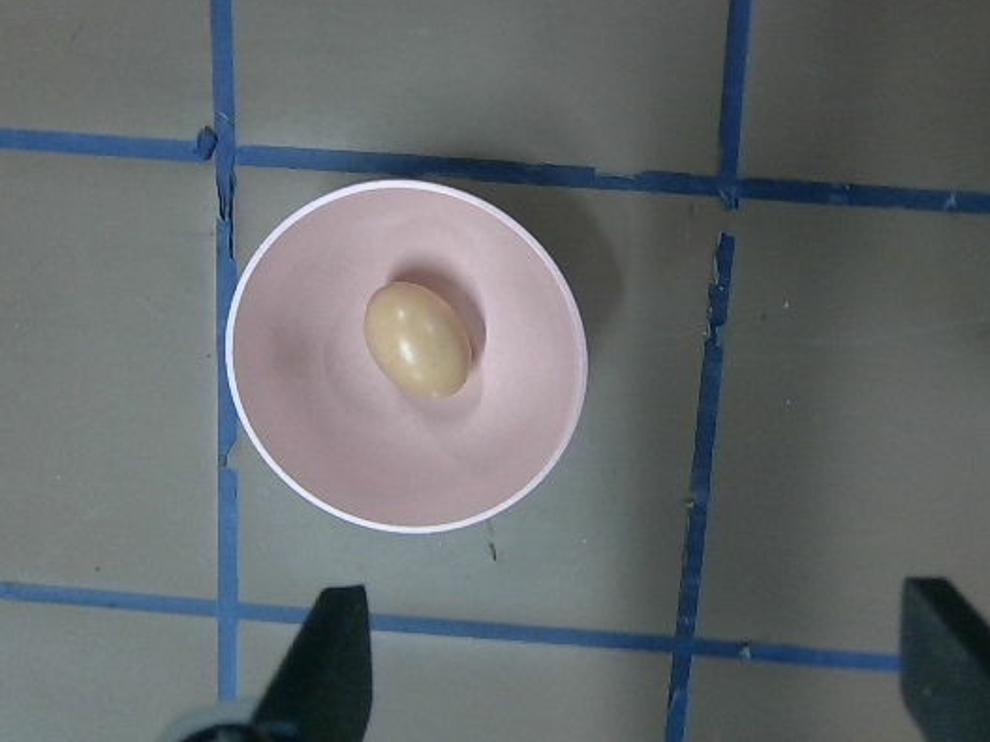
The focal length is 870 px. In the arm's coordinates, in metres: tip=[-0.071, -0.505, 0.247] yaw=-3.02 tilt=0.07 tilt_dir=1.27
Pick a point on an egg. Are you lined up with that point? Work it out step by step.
Egg: pixel (416, 337)
Where the gripper would land: (603, 324)
Gap right in the picture ≈ -0.084 m
Gap up in the picture ≈ 0.000 m
Picture right, in the arm's axes = (cos(yaw), sin(yaw)) = (cos(-3.02), sin(-3.02)) = (-0.993, -0.121)
Picture up, in the arm's axes = (-sin(yaw), cos(yaw)) = (0.121, -0.993)
Move = gap right × picture right + gap up × picture up = -0.084 × (-0.993, -0.121) + 0.000 × (0.121, -0.993) = (0.083, 0.010) m
New position = tip + move = (-0.071, -0.505) + (0.083, 0.010) = (0.012, -0.495) m
Distance to move = √(0.083² + 0.010²) = 0.084 m
Lined up (within 0.02 m)? 0.084 ≥ 0.02, so no
